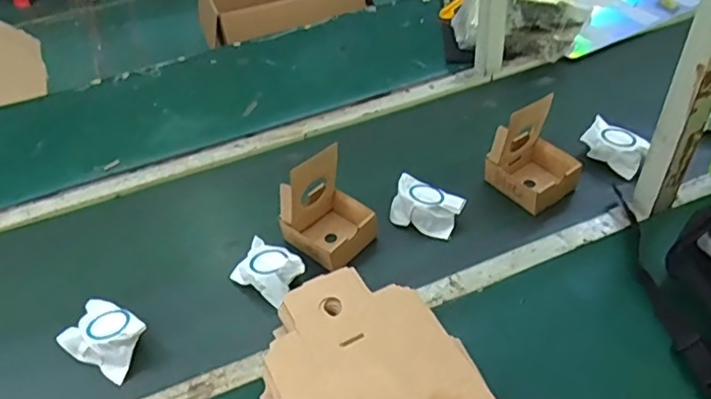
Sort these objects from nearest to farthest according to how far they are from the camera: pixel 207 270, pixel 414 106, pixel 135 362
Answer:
pixel 135 362 → pixel 207 270 → pixel 414 106

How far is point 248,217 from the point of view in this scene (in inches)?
41.99

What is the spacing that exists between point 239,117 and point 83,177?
31.3cm

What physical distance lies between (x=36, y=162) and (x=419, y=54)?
813mm

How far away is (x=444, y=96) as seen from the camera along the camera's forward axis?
117.4cm

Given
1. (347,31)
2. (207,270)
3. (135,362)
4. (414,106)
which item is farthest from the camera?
(347,31)

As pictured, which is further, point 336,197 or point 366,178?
point 366,178

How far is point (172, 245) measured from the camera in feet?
3.378

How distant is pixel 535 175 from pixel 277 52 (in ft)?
2.302

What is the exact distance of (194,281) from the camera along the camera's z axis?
103.9 centimetres

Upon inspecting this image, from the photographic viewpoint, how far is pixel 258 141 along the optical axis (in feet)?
3.558

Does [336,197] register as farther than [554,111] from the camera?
No

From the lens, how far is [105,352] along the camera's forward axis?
2.402ft

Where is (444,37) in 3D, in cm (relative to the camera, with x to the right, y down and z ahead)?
(20.8, -38.0, 135.2)

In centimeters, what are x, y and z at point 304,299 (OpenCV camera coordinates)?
(-6.1, 12.0, 69.3)

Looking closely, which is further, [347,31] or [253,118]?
[347,31]

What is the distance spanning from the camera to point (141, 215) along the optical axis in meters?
1.017

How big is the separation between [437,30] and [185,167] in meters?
0.687

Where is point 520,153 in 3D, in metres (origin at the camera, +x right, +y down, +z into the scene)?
(0.273, -0.077, 0.954)

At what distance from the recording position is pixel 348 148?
109.9 centimetres

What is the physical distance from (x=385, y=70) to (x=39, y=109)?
73.2cm

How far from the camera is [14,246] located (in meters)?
0.949

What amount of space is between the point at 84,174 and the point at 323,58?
21.99 inches
